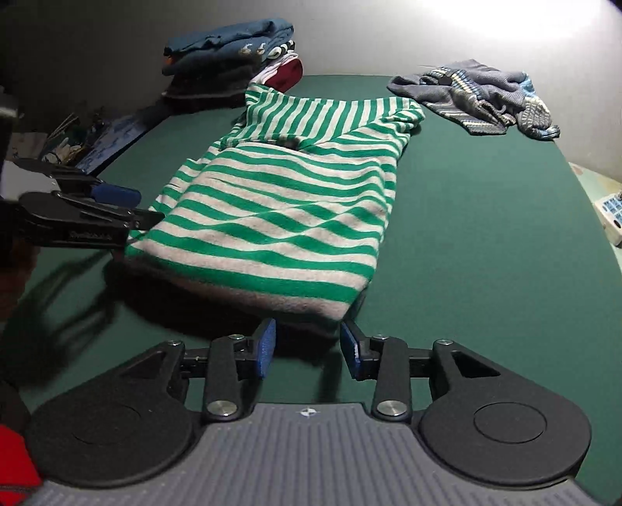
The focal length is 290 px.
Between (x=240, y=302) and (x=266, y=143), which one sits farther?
(x=266, y=143)

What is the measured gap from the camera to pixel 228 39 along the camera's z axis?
40.3cm

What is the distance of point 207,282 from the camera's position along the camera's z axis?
171 mm

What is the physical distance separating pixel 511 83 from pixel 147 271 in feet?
1.986

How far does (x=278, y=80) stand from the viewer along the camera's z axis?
19.29 inches

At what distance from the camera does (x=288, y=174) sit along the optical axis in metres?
0.243

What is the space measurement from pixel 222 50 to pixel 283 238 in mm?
442

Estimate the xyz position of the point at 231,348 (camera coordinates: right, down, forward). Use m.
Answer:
(-0.025, 0.031, 0.087)

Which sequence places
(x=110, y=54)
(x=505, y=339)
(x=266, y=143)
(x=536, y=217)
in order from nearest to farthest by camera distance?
1. (x=505, y=339)
2. (x=536, y=217)
3. (x=266, y=143)
4. (x=110, y=54)

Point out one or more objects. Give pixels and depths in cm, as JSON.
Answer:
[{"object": "desk", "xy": [485, 217], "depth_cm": 23.1}, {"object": "green-striped shirt", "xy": [287, 202], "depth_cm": 22.5}]

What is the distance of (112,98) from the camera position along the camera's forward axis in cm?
79.1

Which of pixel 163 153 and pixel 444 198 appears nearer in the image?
pixel 444 198

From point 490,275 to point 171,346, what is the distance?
214 mm

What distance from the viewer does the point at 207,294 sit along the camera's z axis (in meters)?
0.177

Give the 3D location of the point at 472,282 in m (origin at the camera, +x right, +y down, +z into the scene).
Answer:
(0.121, 0.023, 0.189)

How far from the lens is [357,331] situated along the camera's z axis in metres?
0.113

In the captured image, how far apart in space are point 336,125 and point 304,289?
0.812 ft

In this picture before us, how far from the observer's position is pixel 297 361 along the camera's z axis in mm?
167
